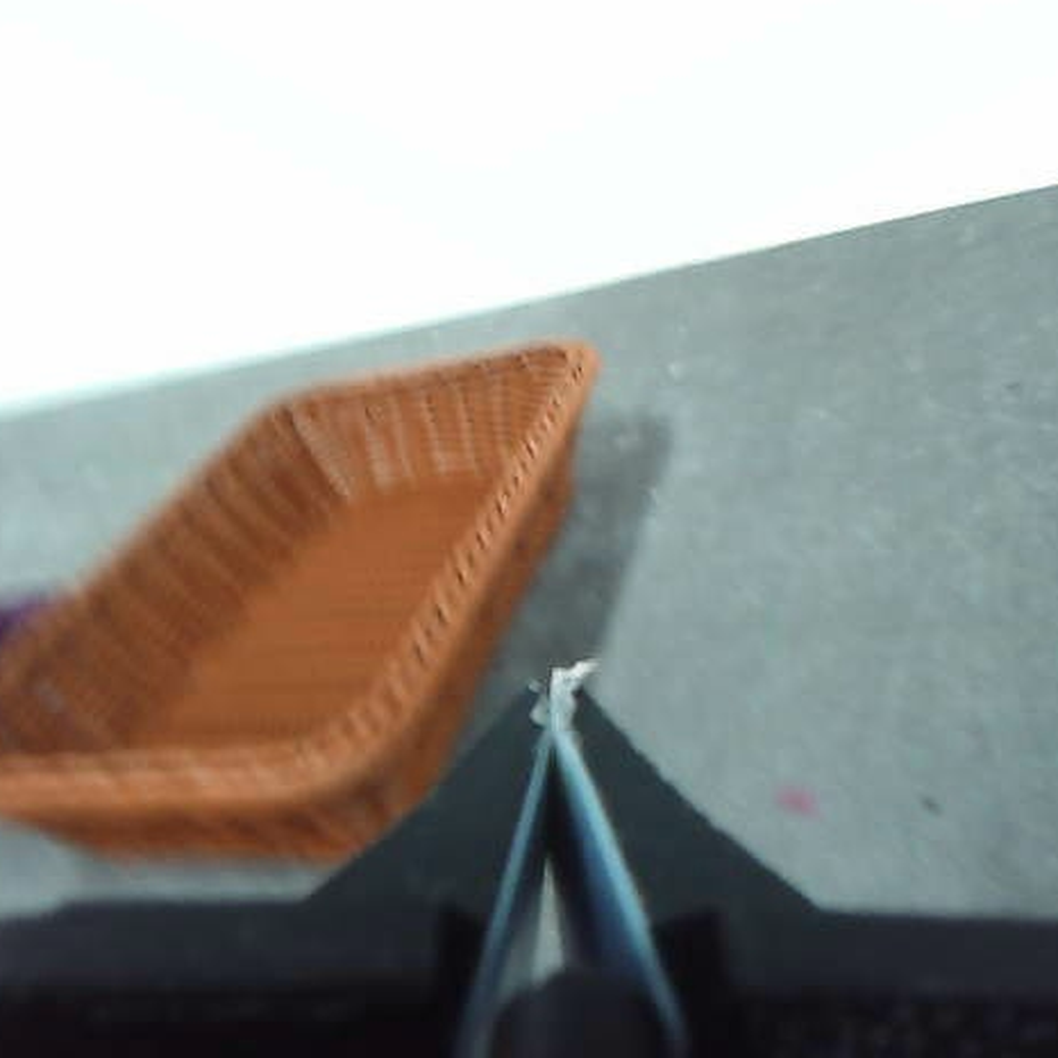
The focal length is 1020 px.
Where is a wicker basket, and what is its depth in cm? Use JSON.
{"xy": [253, 684], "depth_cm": 43.7}
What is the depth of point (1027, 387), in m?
0.461
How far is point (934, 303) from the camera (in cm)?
56.3
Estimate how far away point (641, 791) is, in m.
0.098
